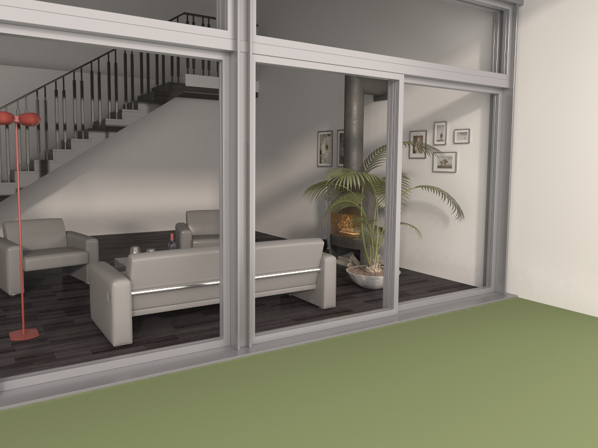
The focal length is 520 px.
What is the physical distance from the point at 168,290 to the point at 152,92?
5.92 meters

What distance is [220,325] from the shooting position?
3980mm

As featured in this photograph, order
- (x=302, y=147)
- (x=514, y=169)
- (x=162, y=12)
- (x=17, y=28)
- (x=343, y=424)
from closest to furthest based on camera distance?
(x=343, y=424), (x=17, y=28), (x=514, y=169), (x=302, y=147), (x=162, y=12)

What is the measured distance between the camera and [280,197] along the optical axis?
9696 millimetres

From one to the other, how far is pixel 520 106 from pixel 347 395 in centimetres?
376

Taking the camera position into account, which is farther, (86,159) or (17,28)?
(86,159)

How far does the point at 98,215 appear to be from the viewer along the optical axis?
32.0 ft

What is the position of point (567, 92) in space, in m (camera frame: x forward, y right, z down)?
(5.02, 2.60, -1.08)

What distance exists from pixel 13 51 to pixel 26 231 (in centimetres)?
533

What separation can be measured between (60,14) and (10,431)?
2366mm

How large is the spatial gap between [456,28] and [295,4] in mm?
3747

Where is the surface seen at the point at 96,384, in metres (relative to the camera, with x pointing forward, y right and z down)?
(3.27, -1.28, 1.14)

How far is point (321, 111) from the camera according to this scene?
27.8 ft

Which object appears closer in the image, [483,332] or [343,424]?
[343,424]

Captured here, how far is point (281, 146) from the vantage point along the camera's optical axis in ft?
31.5

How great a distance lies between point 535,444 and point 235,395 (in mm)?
1686

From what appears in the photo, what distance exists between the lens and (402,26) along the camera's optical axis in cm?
685

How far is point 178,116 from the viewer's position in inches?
411

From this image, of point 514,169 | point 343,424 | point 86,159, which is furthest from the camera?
point 86,159

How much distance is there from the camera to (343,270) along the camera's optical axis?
22.4 ft

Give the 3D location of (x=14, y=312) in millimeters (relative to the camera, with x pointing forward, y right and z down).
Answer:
(4816, -2650, 1015)

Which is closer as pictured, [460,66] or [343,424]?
[343,424]

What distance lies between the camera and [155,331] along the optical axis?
4347 mm
